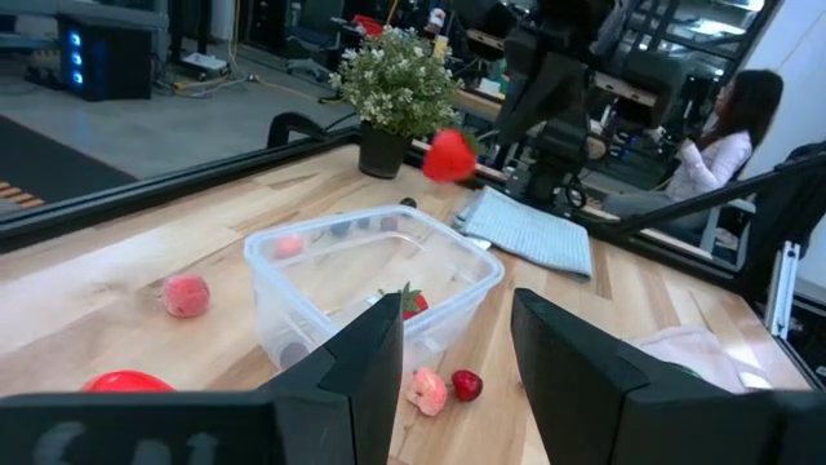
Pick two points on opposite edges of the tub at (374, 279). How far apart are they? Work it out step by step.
Actual size ≈ 18.2 cm
Edges: (256, 313), (503, 270)
Size in the image = √((503 − 256)² + (313 − 270)²) = 251 px
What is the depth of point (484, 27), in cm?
36.0
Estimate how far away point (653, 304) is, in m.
0.555
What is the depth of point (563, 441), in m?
0.077
